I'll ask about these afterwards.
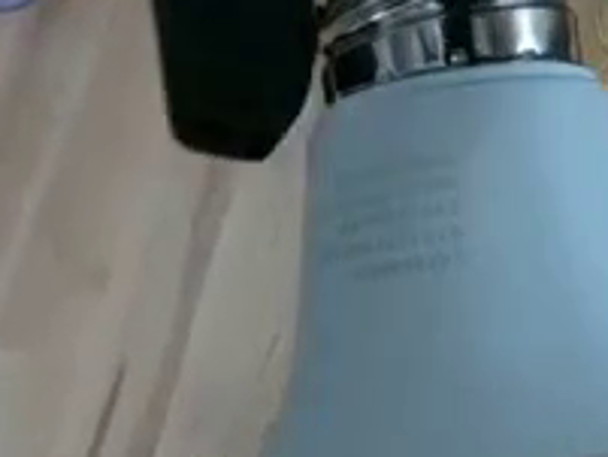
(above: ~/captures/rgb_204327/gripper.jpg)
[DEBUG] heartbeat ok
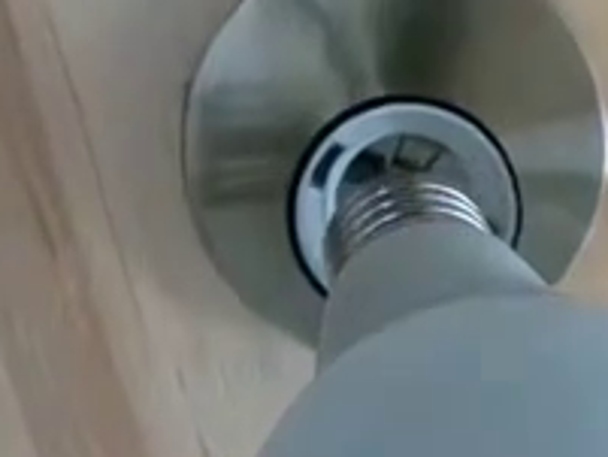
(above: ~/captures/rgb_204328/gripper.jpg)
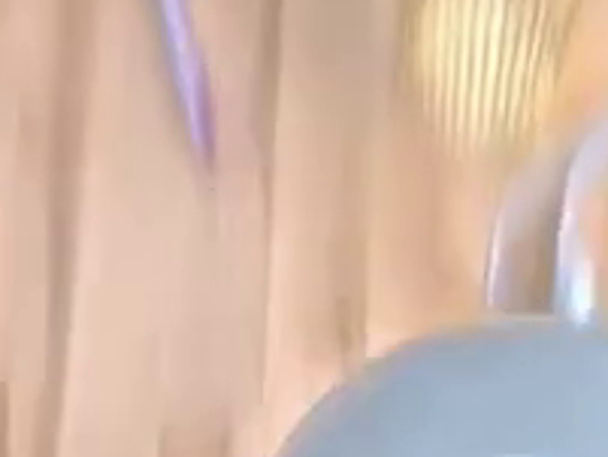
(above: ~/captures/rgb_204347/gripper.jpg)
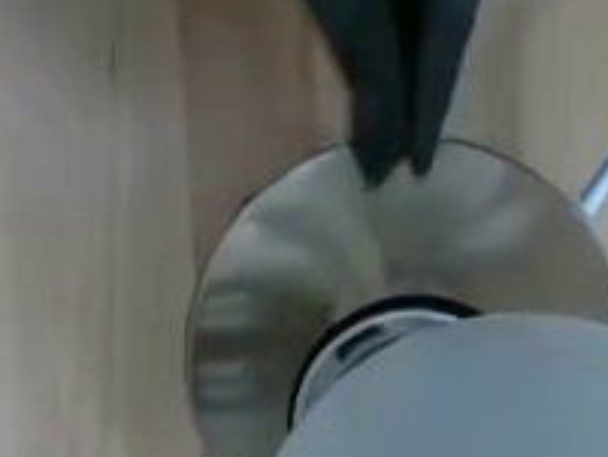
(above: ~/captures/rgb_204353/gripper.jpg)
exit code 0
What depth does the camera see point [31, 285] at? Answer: 23.3 cm
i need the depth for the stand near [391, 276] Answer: 21.9 cm
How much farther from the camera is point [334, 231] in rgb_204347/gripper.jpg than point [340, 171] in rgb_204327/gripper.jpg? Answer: 34.5 cm
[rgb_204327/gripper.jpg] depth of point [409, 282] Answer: 8.6 cm
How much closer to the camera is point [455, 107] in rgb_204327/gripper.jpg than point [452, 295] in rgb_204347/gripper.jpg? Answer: 33.1 cm
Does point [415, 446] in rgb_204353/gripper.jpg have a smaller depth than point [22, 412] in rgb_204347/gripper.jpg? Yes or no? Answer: Yes
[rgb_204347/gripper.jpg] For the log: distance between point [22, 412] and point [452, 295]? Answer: 19.1 cm
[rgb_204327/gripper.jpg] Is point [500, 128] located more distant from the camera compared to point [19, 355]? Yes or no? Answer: No
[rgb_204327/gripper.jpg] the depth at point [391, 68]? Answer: 9.4 cm
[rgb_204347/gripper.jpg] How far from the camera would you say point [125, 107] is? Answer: 47.4 cm
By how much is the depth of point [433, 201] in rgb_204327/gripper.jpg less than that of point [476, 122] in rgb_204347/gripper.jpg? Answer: 36.1 cm
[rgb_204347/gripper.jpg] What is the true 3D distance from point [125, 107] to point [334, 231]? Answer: 11.6 cm
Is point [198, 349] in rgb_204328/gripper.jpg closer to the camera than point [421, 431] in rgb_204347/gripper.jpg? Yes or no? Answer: No
